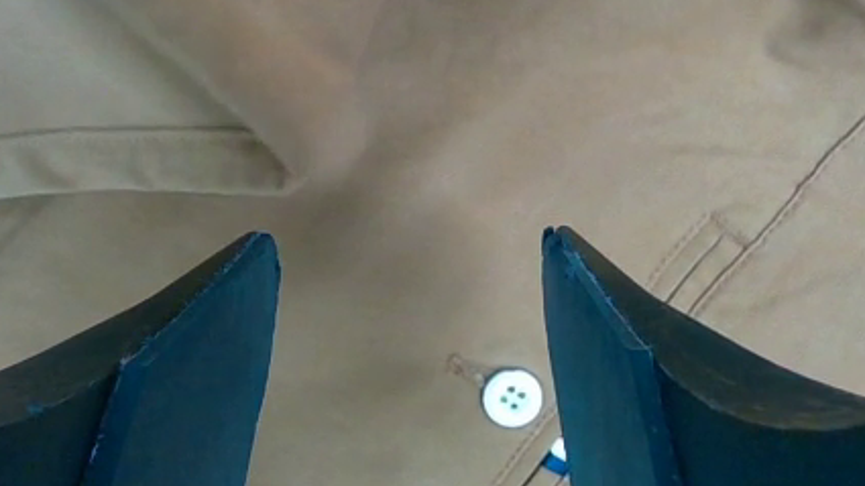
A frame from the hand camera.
**How far should the hand move laterally to line up with the white button near (509, 397), in metres?**
Right by 0.024 m

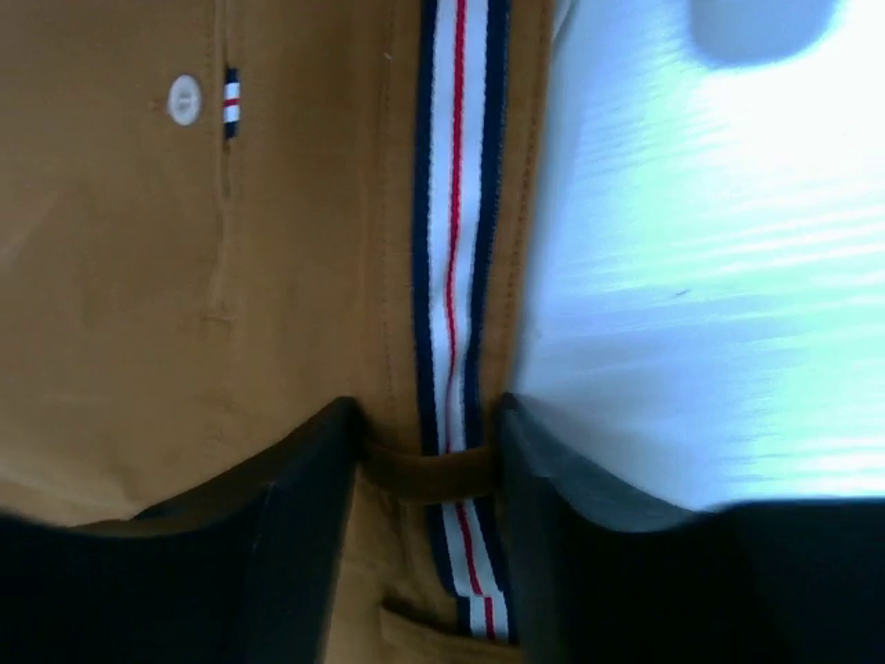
**How far should the hand move laterally to line up with the striped inner waistband near (455, 278), in metres?**
Right by 0.008 m

